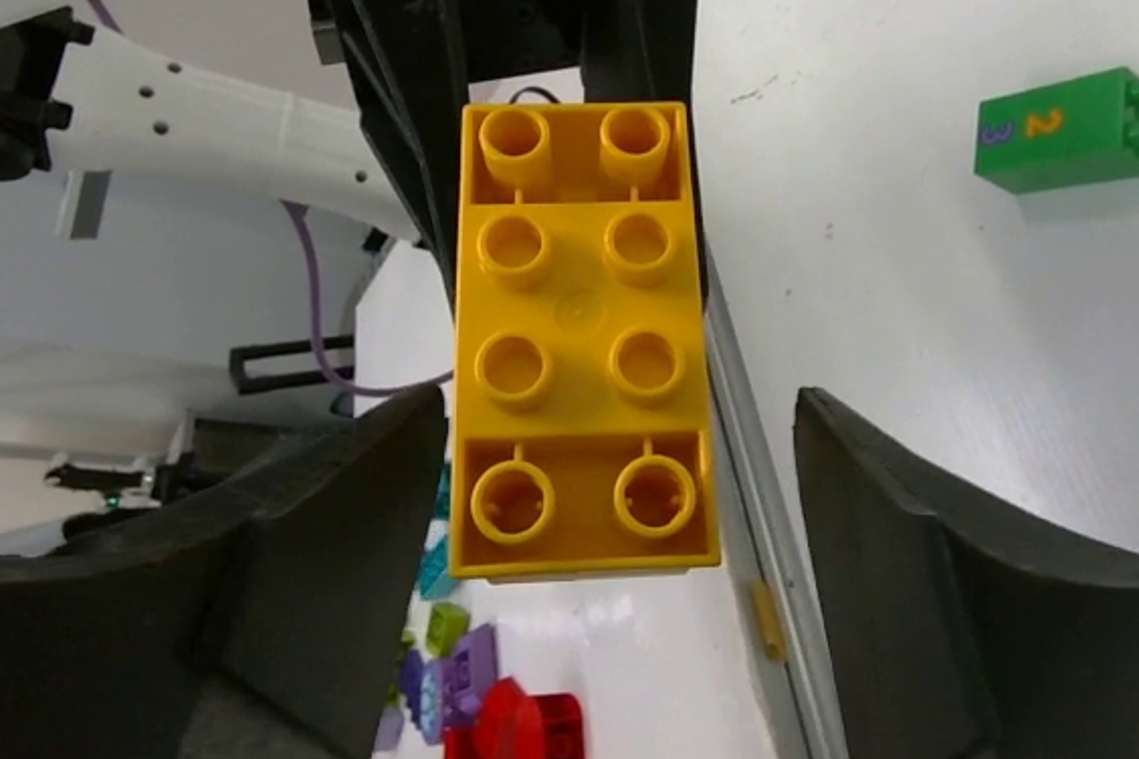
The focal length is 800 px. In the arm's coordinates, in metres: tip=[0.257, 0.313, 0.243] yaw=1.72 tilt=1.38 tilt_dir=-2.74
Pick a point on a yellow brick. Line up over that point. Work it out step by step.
Yellow brick: pixel (582, 336)
Going straight down, the gripper lands at: (1134, 502)
Error right in the picture ≈ 0.042 m (measured in the arm's xy plane; from this camera angle, the point appears left of the landing spot)
Error up in the picture ≈ -0.006 m (measured in the arm's xy plane; from this camera angle, the point appears above the landing spot)
Picture right, in the arm's axes = (cos(yaw), sin(yaw)) = (cos(1.72), sin(1.72)) = (-0.149, 0.989)
Picture up, in the arm's axes = (-sin(yaw), cos(yaw)) = (-0.989, -0.149)
Move = error right × picture right + error up × picture up = 0.042 × (-0.149, 0.989) + (-0.006) × (-0.989, -0.149) = (0.000, 0.042) m
New position = tip + move = (0.257, 0.313) + (0.000, 0.042) = (0.257, 0.355) m
Length of the move = √(0.000² + 0.042²) = 0.042 m
Lined up before the move (within 0.02 m)? 0.042 ≥ 0.02, so no
